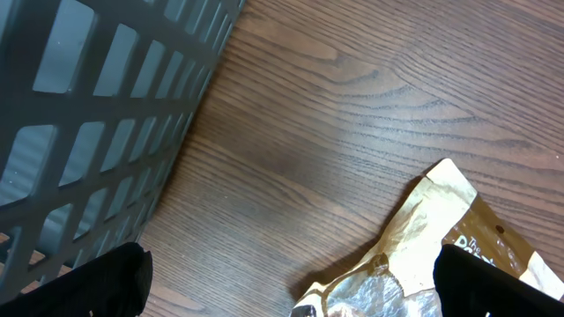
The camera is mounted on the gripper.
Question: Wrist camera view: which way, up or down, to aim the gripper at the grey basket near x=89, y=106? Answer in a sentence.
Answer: For the fingers to point right at the grey basket near x=89, y=106, the wrist-cam view says move up.

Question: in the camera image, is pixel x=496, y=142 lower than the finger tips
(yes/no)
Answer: No.

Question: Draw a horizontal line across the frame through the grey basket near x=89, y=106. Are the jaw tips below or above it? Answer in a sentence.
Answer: The jaw tips appear below the grey basket near x=89, y=106 in the frame.

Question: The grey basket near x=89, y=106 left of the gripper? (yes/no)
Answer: yes

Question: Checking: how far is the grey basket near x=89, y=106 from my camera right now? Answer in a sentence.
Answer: The grey basket near x=89, y=106 is at a depth of 0.097 meters.

